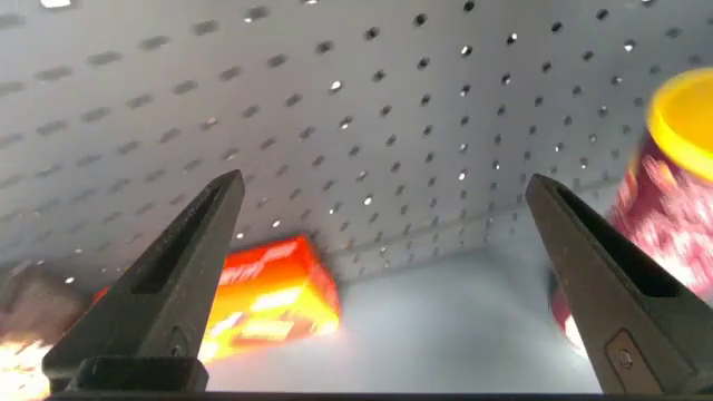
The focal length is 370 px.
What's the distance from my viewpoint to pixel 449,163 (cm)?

27.3 centimetres

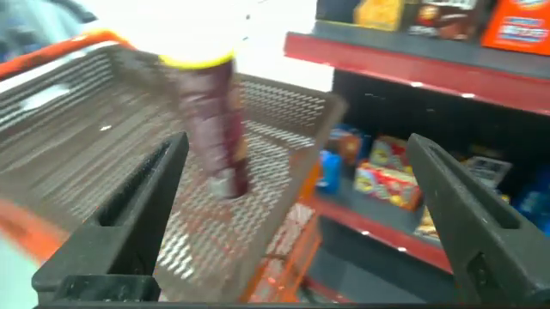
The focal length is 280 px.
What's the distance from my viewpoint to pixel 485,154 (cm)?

61.5 centimetres

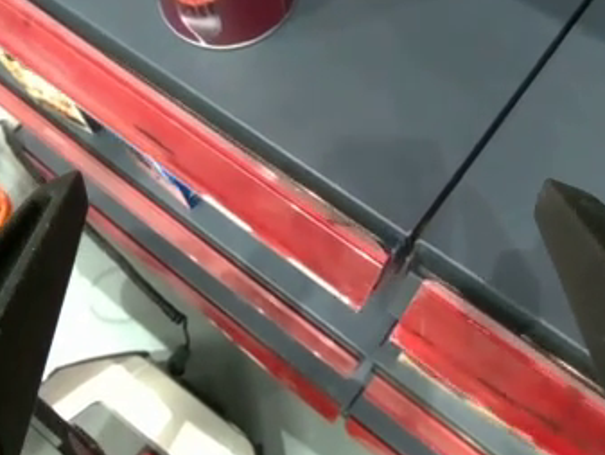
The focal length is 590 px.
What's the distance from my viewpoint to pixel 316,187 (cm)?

26.2 centimetres

